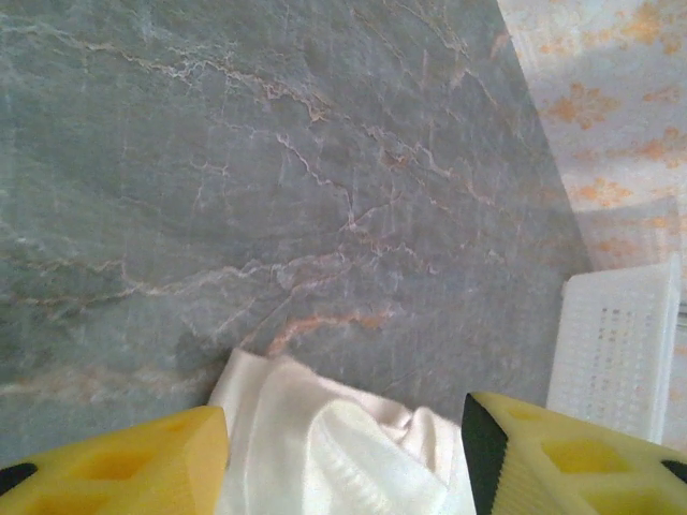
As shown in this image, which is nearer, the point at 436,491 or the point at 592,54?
the point at 436,491

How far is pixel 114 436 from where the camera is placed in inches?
2.94

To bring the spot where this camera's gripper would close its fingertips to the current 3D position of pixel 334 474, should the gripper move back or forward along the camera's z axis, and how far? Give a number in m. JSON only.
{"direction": "forward", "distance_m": 0.048}

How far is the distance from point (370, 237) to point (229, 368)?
97mm

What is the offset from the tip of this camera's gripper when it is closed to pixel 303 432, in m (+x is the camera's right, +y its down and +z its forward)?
(-0.012, 0.021, 0.040)

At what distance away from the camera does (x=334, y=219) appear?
193 millimetres

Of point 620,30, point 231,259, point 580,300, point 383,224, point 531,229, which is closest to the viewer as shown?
point 231,259

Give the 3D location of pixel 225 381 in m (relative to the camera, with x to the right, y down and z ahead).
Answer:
(-0.040, 0.044, 0.151)

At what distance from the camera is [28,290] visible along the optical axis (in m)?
0.108

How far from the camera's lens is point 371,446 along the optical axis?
14.7cm

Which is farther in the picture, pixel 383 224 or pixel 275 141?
pixel 383 224

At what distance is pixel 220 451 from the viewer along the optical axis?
9.0 cm

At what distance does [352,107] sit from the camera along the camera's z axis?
0.195 meters

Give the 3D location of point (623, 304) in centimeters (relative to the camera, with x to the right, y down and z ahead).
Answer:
(30.7, 4.9, 45.0)

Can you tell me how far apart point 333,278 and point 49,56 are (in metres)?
0.130

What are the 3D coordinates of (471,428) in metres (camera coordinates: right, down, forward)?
(0.028, 0.035, 0.087)

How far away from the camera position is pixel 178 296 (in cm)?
14.0

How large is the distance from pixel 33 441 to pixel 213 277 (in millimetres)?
68

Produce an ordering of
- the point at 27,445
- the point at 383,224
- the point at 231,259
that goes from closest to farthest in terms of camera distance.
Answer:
1. the point at 27,445
2. the point at 231,259
3. the point at 383,224

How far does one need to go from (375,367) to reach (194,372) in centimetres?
11.0

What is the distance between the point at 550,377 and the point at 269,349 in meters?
0.451

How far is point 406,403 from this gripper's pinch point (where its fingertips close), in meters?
0.180

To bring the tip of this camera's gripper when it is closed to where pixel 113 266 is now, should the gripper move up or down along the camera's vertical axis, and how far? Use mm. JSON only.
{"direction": "up", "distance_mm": 32}

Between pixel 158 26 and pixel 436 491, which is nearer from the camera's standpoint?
pixel 158 26

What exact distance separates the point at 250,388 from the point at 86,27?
121 millimetres

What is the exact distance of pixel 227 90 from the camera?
0.145 m

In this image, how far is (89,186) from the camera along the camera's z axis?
0.117 meters
